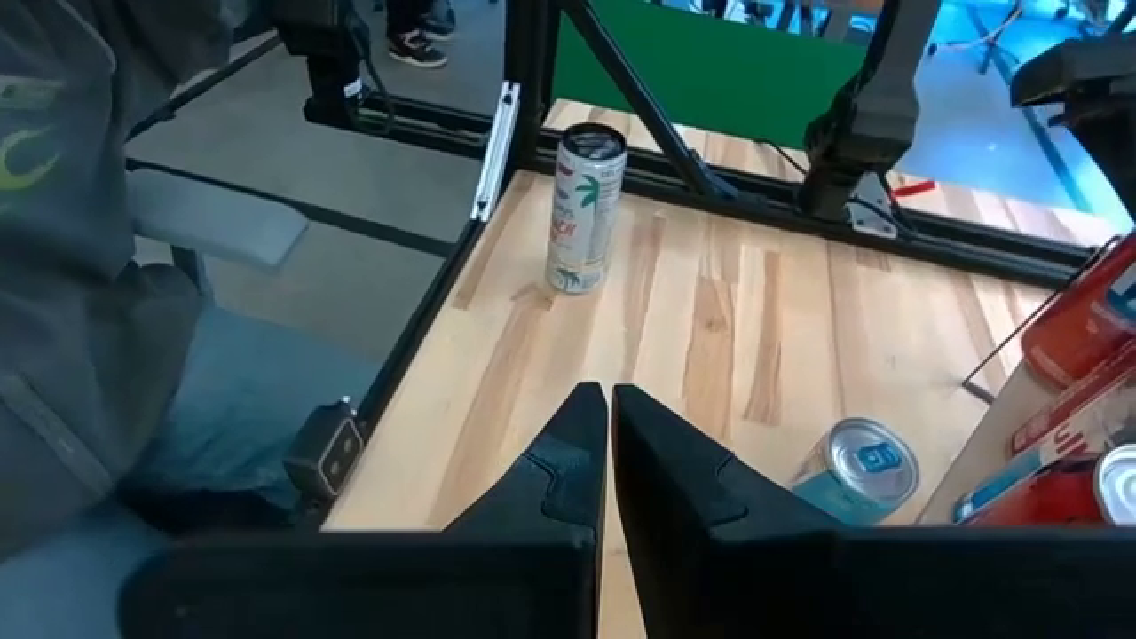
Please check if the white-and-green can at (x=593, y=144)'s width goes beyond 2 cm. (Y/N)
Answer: Y
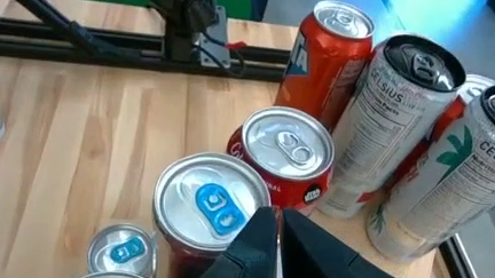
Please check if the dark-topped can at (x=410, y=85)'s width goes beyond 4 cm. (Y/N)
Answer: Y
